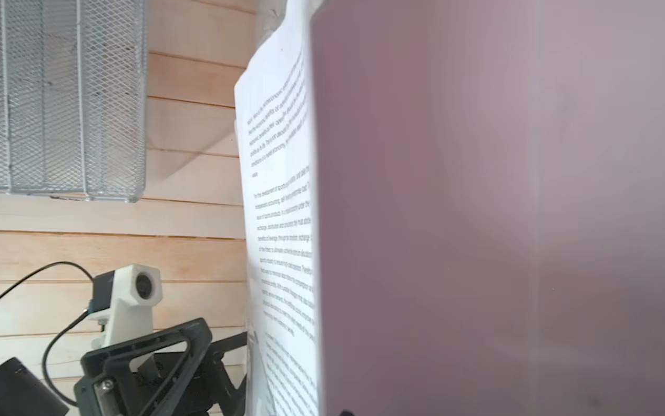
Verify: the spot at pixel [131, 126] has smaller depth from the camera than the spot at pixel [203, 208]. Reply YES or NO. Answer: YES
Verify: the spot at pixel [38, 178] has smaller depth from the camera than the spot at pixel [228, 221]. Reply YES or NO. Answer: YES
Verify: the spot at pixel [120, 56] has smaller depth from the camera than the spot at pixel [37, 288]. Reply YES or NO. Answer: YES
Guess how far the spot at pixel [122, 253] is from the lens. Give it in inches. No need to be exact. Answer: Roughly 19 inches.
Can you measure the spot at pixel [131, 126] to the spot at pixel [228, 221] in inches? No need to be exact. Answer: Straight line: 8 inches.
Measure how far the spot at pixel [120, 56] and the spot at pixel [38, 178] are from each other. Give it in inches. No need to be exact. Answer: Just about 6 inches.
